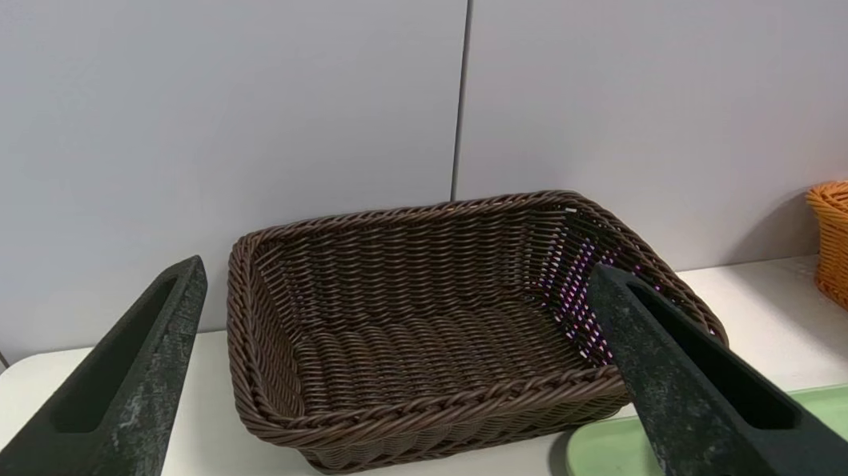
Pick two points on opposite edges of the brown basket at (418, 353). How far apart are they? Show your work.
Real size ~ 18.8 cm
Opposite edges: (452, 202), (492, 444)
Size in the image = sqrt((492 - 452)**2 + (444 - 202)**2) = 245 px
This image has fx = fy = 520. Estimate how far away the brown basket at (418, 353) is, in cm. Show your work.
Depth = focal length * real size / size in the image = 520 * 18.8 / 245 = 39.9 cm
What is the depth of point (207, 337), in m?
0.464
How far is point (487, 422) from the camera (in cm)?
33.0
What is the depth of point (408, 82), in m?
0.360
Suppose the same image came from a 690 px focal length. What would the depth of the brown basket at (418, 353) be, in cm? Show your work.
Depth = focal length * real size / size in the image = 690 * 18.8 / 245 = 52.9 cm
